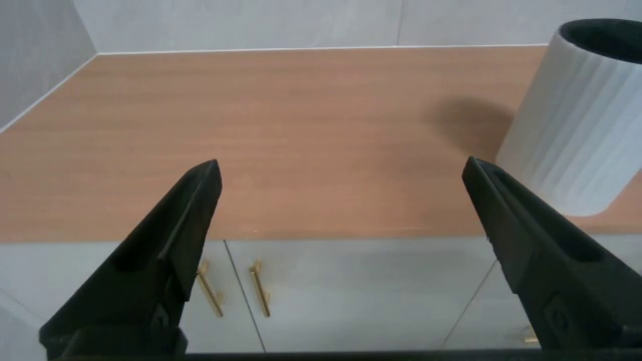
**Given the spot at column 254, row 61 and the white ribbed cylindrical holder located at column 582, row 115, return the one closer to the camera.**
white ribbed cylindrical holder located at column 582, row 115

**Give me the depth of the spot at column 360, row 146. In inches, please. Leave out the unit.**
21.0

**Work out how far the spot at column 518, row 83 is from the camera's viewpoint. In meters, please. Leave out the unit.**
0.701

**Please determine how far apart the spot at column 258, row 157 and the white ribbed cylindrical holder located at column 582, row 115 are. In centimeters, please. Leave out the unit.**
41.9

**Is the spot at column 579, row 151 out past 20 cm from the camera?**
Yes

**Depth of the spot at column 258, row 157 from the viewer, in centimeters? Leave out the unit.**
51.7

